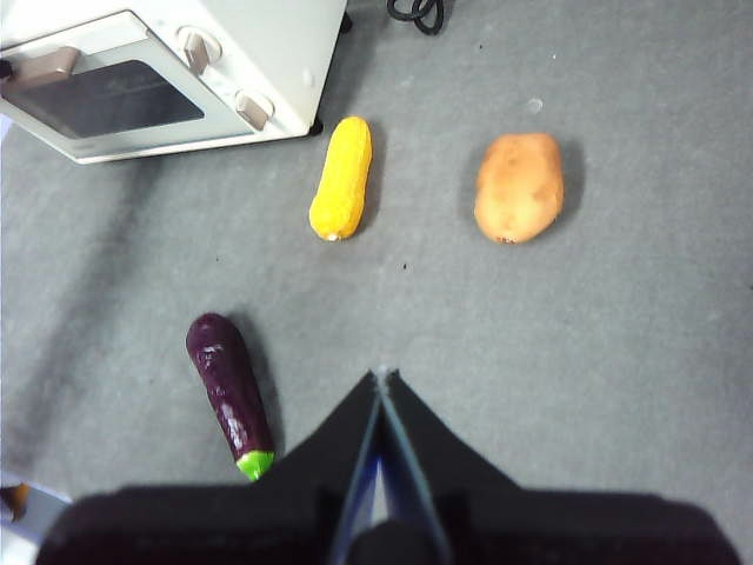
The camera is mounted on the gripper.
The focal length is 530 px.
which closer to hand, the eggplant at (x=230, y=394) or the oven at (x=166, y=71): The eggplant.
the corn cob at (x=342, y=177) depth along approach from the gripper tips: 36 cm.
the potato at (x=518, y=187) forward separation from fingertips along the gripper's axis: 26 cm.
the potato at (x=518, y=187) side relative to gripper (left/right): Right.
left/right shift for the corn cob at (x=342, y=177): Left by 4 cm.
